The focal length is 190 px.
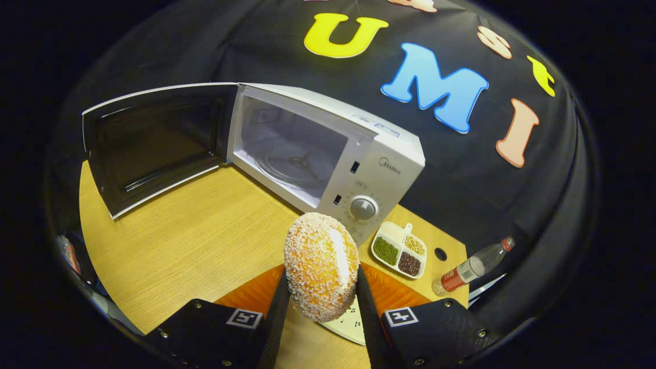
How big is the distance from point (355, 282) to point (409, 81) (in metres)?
0.66

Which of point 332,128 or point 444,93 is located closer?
point 332,128

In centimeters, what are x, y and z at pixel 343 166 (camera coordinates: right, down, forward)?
(2.6, -3.3, 30.0)

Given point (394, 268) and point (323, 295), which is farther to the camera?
point (394, 268)

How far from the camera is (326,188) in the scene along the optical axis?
1.129 feet

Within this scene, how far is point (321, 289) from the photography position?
101 millimetres

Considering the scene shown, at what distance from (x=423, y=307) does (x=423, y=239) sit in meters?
0.49

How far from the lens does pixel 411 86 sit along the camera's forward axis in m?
0.50

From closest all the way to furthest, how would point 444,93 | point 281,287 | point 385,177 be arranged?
point 281,287 → point 385,177 → point 444,93

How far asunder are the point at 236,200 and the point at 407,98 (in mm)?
623

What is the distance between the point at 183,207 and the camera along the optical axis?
0.29 meters

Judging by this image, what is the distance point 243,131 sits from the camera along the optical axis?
0.42 m

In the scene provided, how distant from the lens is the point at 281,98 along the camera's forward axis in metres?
0.29

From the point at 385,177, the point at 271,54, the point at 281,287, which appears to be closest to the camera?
the point at 281,287

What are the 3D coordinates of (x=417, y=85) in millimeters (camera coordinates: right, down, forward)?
(307, -383, 486)

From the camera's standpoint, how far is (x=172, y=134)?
0.25 meters

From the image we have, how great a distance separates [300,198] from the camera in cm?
38.9

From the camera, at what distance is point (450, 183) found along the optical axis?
564 millimetres

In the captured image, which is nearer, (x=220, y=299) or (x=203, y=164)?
(x=220, y=299)

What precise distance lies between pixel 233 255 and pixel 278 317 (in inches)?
9.45

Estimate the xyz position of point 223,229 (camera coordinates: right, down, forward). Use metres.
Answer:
(-0.196, 0.095, 0.296)

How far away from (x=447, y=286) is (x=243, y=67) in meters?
1.13

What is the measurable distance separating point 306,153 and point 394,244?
386mm
